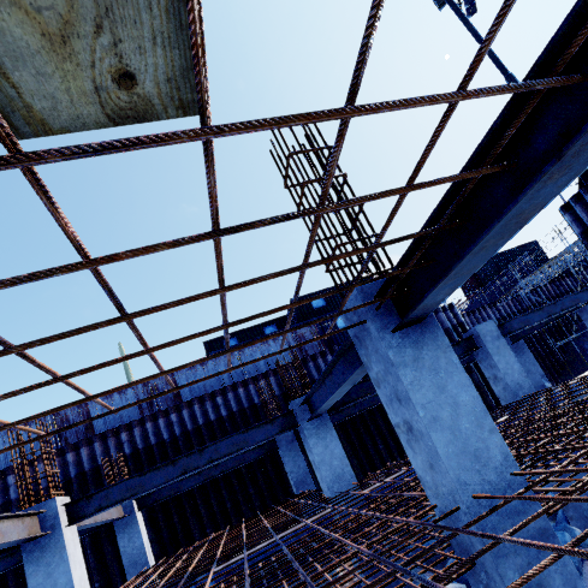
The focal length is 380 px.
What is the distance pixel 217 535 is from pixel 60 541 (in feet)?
17.0

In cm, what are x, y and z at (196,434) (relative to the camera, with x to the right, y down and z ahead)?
(-412, 612, 1646)

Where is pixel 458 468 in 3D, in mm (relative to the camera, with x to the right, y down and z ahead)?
(1326, 1407, 2871)

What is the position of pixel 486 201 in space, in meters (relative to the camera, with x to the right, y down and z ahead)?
(1.12, -0.53, 2.19)

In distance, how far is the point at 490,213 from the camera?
2190 mm

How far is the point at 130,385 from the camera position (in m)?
2.55

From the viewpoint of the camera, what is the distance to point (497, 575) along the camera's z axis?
258 centimetres

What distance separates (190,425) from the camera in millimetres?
16540

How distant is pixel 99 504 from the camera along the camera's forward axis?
6.95 meters

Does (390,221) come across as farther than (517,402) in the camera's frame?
No

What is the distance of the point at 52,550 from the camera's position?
20.8ft

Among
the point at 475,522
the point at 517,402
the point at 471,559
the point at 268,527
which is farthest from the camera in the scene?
the point at 517,402

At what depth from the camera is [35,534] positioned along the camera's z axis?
6.28 m

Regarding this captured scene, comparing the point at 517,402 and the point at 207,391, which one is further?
the point at 207,391

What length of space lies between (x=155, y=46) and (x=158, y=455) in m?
17.3

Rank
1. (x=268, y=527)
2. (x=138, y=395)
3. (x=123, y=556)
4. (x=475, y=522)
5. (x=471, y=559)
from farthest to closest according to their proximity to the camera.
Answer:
1. (x=138, y=395)
2. (x=123, y=556)
3. (x=268, y=527)
4. (x=475, y=522)
5. (x=471, y=559)

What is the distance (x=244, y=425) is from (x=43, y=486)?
7.71 m

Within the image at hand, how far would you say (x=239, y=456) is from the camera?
12.1 m

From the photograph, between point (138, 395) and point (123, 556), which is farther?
point (138, 395)

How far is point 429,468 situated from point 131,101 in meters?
3.25

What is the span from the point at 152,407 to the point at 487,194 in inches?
774

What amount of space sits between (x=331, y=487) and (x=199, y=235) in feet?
23.2

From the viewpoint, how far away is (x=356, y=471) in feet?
53.5
